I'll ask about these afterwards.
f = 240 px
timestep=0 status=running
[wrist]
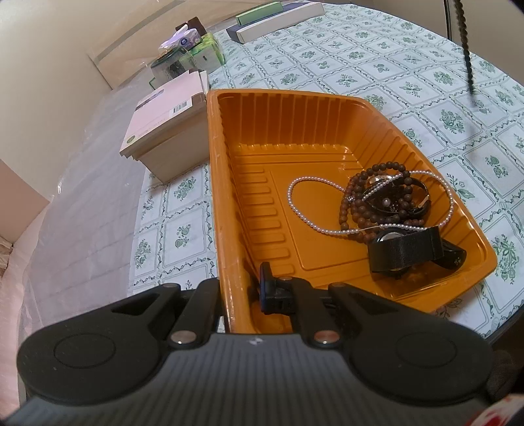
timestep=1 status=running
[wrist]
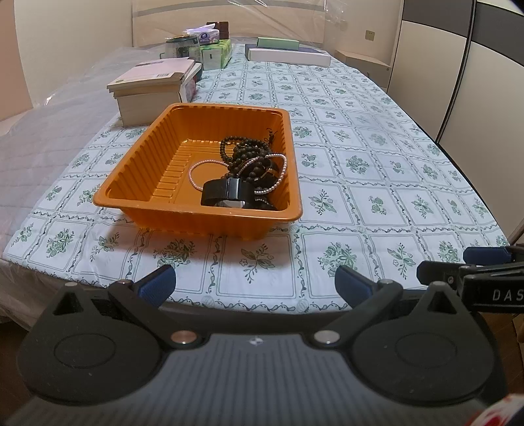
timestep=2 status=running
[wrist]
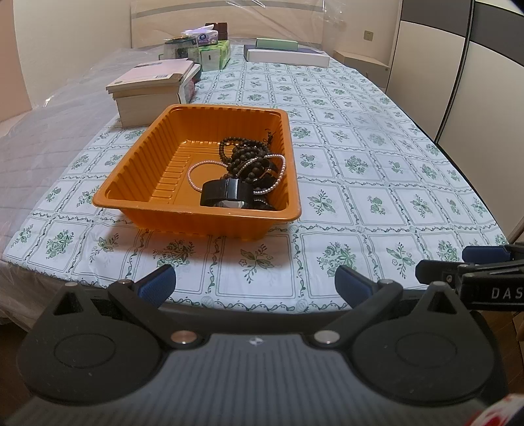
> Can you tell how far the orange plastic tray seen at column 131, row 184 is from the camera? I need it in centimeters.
26.8
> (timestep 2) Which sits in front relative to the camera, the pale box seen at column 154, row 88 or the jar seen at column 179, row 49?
pale box
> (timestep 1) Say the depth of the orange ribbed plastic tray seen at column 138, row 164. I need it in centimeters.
28.2
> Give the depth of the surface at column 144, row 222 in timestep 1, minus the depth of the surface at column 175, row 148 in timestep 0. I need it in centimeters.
-14.1
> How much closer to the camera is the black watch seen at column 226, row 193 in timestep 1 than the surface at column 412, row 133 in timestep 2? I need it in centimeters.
29.3
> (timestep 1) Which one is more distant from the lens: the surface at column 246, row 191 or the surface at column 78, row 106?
surface at column 78, row 106
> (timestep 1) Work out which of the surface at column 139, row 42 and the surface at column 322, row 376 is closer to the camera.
surface at column 322, row 376
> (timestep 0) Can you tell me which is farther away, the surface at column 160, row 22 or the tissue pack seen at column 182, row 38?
surface at column 160, row 22
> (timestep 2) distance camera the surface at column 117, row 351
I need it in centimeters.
4.6
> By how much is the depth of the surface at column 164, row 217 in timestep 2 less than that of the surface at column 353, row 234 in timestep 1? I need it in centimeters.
5.2
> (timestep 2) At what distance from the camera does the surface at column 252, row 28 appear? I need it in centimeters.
155.3
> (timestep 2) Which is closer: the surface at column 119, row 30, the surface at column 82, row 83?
surface at column 82, row 83
